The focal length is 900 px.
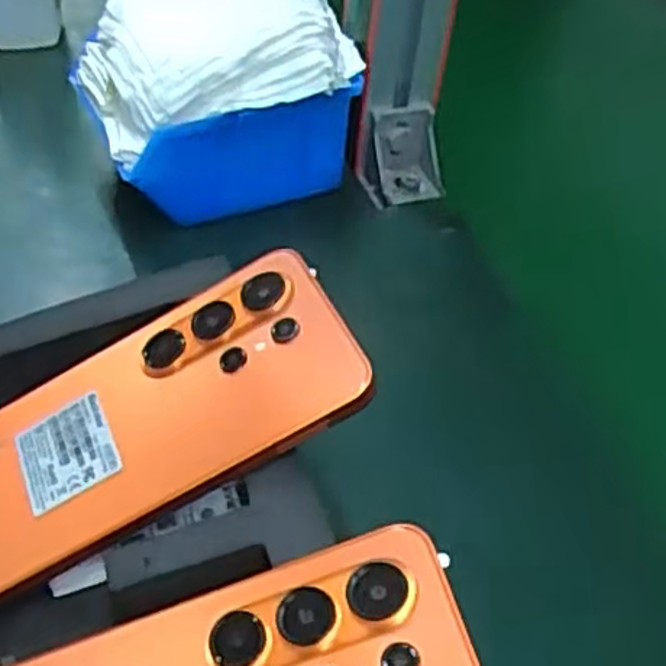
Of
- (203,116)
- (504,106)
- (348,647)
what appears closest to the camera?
(348,647)

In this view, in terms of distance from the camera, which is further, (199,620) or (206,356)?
(206,356)

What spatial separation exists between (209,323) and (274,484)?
0.064 m

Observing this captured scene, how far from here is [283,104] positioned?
0.461 metres

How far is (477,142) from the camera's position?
52.16 inches

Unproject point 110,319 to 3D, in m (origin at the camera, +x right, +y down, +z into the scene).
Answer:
(-0.086, -0.005, 0.342)

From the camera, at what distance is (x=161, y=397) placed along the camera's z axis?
0.991ft

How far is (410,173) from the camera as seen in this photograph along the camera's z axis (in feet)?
1.749

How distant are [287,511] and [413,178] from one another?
0.297 metres

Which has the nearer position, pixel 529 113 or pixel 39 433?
pixel 39 433

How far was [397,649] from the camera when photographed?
8.69 inches

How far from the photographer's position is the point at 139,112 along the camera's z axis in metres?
0.448

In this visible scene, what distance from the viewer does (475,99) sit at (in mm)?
1245

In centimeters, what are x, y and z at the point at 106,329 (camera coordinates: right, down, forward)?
(-8.5, -0.2, 33.4)

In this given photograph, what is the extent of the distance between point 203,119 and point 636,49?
842 mm

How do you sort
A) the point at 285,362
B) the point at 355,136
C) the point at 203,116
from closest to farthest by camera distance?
the point at 285,362, the point at 203,116, the point at 355,136

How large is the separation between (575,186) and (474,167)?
140 millimetres

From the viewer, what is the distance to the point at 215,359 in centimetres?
30.4

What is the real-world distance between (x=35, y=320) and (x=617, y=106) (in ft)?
3.426

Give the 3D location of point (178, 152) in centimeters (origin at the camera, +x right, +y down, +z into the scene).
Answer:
(-7.9, -9.0, 46.1)

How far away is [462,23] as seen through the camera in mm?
1114

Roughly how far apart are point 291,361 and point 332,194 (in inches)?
9.86

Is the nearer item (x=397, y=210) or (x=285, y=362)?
(x=285, y=362)
